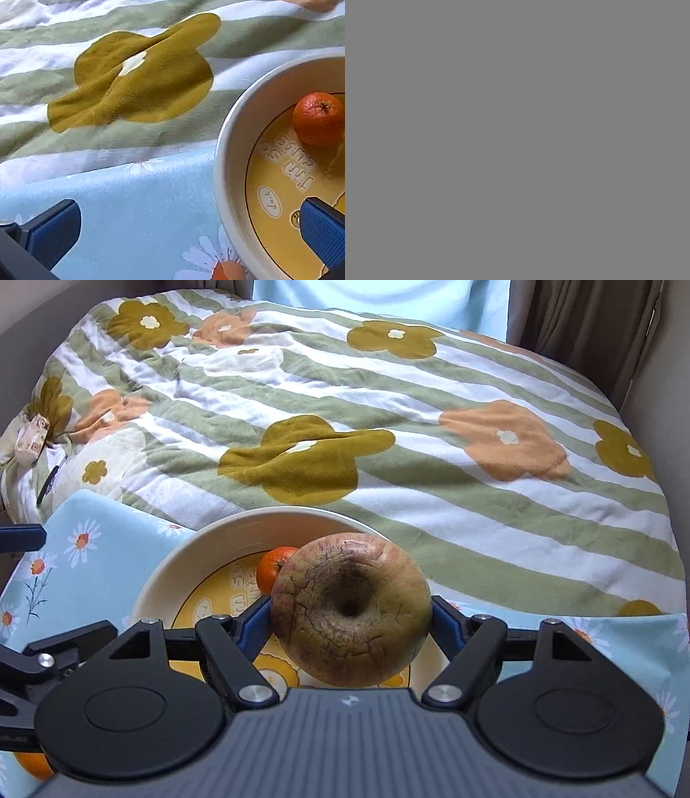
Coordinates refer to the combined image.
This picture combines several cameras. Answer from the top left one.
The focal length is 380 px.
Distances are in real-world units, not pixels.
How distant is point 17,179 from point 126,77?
0.220 m

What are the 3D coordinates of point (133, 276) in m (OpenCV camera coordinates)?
(-0.025, 0.085, 0.226)

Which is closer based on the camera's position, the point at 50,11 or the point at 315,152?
the point at 315,152

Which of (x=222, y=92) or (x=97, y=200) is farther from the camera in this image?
(x=222, y=92)

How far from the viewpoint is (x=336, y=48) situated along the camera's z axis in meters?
0.562

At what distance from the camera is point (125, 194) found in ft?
0.852

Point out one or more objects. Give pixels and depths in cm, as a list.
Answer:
- small orange (319, 119): 23.5 cm
- blue daisy cloth (135, 223): 24.6 cm
- cream bowl (231, 122): 24.0 cm
- flowered striped quilt (94, 10): 70.9 cm

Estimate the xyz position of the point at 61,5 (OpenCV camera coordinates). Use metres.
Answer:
(-0.236, -0.276, 0.733)

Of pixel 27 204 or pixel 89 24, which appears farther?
pixel 89 24

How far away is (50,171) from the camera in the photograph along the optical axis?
19.05 inches

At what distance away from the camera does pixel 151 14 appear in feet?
2.198

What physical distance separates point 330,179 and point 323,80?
7.6cm

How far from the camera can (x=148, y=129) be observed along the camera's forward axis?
50.5cm

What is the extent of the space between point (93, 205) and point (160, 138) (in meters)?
0.248

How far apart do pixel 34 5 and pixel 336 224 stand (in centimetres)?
78.6

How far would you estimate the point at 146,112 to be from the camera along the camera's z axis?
1.721ft

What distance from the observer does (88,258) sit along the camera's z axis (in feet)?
0.776

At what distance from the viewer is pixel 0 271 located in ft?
0.258
